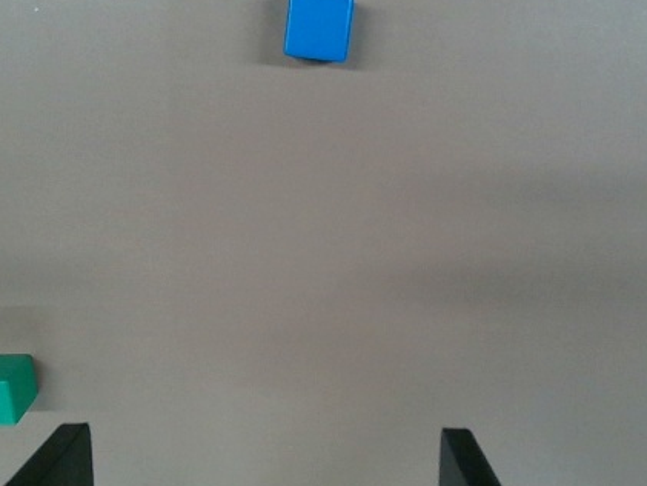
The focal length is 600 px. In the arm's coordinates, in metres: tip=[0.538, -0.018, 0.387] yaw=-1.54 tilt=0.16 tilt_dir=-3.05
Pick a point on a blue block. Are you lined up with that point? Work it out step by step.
Blue block: at (318, 16)
Spot straight below the gripper: (290, 174)
Offset right in the picture ≈ 0.025 m
Offset up in the picture ≈ 0.132 m
Picture right, in the arm's axes = (cos(yaw), sin(yaw)) = (cos(-1.54), sin(-1.54)) = (0.031, -1.000)
Picture up, in the arm's axes = (-sin(yaw), cos(yaw)) = (1.000, 0.031)
Move = offset right × picture right + offset up × picture up = 0.025 × (0.031, -1.000) + 0.132 × (1.000, 0.031) = (0.133, -0.021) m
New position = tip + move = (0.538, -0.018) + (0.133, -0.021) = (0.671, -0.039) m
Length of the move = √(0.133² + (-0.021)²) = 0.135 m
Lined up (within 0.02 m)? 0.135 ≥ 0.02, so no
